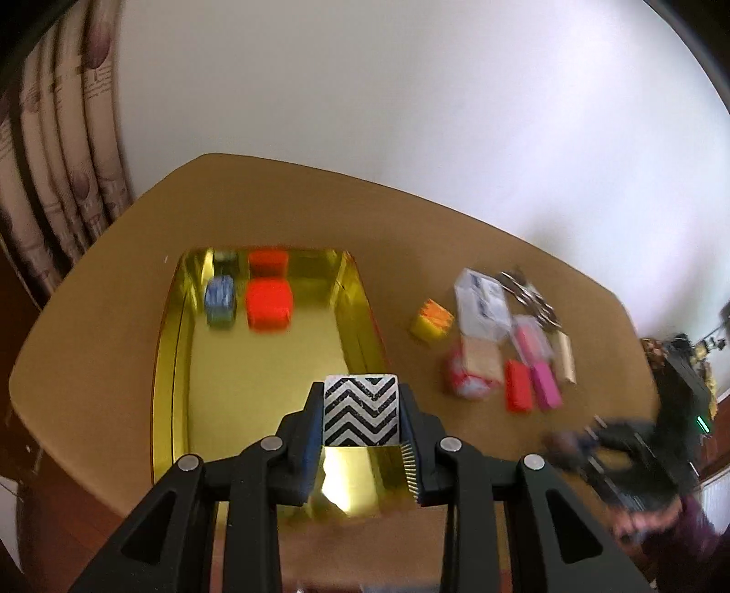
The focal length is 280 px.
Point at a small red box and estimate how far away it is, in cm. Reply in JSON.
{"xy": [269, 301], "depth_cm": 25.6}
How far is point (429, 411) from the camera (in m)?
0.250
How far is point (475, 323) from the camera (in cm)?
29.5
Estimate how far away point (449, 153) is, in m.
0.441
